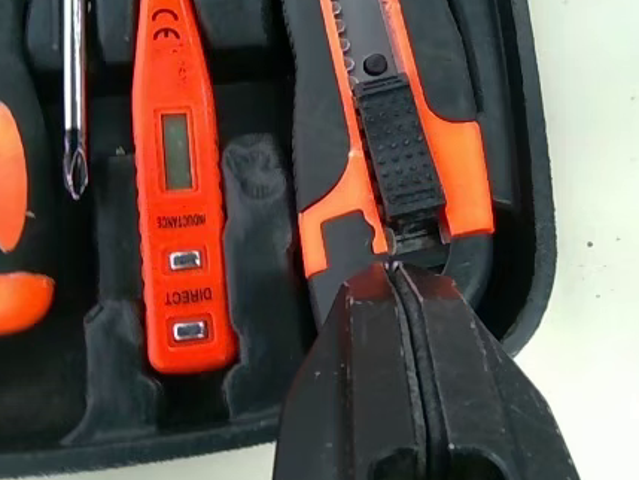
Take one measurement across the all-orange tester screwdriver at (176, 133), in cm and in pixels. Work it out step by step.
Actual size ≈ 1.7 cm
Edge pixels: (134, 137), (216, 130)
Apparent size = √((216 − 134)² + (137 − 130)²) = 82 px
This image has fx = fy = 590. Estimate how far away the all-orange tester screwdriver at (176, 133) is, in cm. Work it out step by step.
Depth = focal length × actual size / apparent size = 590 × 1.7 / 82 = 12.2 cm
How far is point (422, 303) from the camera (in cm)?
7.9
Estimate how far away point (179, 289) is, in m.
0.12
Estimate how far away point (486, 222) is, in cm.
10.9
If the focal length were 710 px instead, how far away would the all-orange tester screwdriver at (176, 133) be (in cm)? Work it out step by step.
Depth = focal length × actual size / apparent size = 710 × 1.7 / 82 = 14.7 cm
